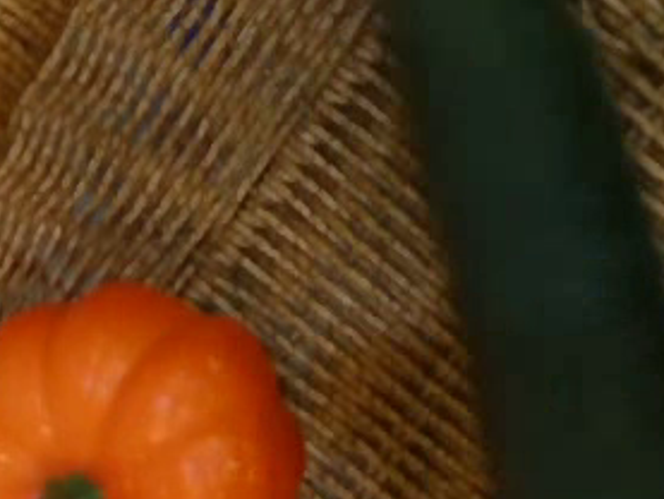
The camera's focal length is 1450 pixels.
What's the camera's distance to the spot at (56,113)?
approximately 29.9 centimetres
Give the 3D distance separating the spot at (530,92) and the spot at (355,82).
approximately 5.1 centimetres
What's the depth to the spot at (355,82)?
approximately 30.9 centimetres
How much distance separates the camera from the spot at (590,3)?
approximately 30.4 centimetres
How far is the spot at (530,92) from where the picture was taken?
approximately 26.9 centimetres
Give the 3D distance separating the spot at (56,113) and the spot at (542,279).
approximately 10.7 centimetres
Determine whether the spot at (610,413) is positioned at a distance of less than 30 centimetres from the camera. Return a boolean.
true
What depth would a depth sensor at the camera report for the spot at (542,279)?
approximately 26.2 centimetres
